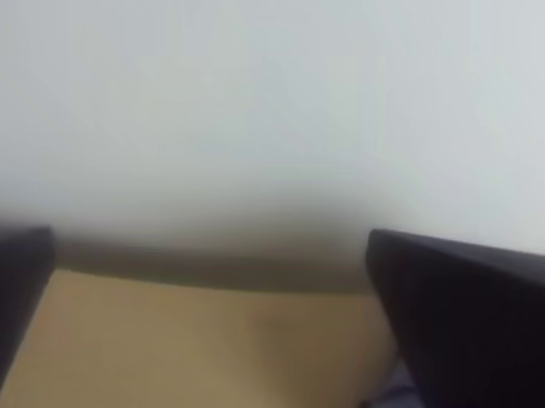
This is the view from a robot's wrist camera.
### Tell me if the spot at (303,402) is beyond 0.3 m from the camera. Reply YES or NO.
YES

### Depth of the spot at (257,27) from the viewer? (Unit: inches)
Close to 18.2 in.

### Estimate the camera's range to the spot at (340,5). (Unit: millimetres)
About 449 mm from the camera.

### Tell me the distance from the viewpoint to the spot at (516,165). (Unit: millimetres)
Somewhere near 578 mm.

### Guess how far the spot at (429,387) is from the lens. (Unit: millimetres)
Roughly 88 mm.

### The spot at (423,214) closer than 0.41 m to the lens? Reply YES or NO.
NO

